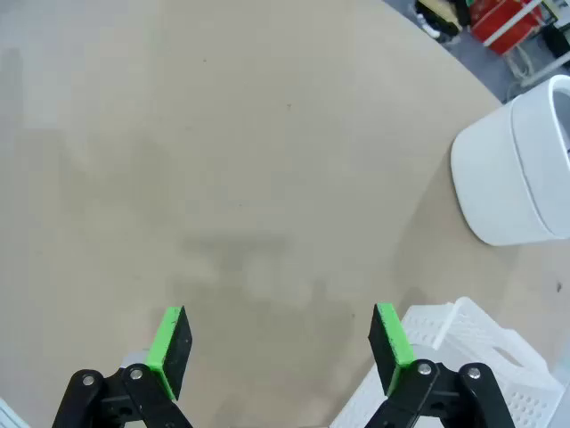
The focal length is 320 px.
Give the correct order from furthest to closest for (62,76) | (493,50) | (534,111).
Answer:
(493,50) > (62,76) > (534,111)

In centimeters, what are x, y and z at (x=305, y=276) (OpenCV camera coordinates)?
(1.6, 4.2, 25.1)

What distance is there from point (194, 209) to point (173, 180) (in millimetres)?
29

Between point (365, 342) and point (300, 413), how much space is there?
0.081 meters

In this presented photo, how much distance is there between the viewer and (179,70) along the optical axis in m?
0.254

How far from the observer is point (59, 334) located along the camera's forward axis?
0.686ft

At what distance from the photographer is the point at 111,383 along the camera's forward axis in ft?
0.278

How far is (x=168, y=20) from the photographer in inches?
10.15

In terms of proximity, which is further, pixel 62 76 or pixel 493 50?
pixel 493 50

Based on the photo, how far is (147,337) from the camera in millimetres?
224

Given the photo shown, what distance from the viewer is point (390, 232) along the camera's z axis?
0.268 metres

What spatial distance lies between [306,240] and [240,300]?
7.0cm

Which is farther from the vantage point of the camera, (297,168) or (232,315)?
(297,168)

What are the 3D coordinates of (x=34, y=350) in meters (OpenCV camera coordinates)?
(-0.215, 0.110, 0.201)

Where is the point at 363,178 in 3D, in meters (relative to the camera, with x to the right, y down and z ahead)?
(0.068, -0.038, 0.270)

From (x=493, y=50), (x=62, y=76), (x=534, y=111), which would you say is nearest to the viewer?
(x=534, y=111)

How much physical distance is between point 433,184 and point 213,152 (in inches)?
7.92

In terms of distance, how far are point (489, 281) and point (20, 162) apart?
1.535 ft

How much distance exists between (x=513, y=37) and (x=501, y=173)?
1.956 meters

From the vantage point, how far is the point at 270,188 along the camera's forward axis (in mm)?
255

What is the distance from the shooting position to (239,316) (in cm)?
23.8

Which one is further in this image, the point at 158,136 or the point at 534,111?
the point at 158,136

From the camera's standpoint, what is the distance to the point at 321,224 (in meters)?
0.258
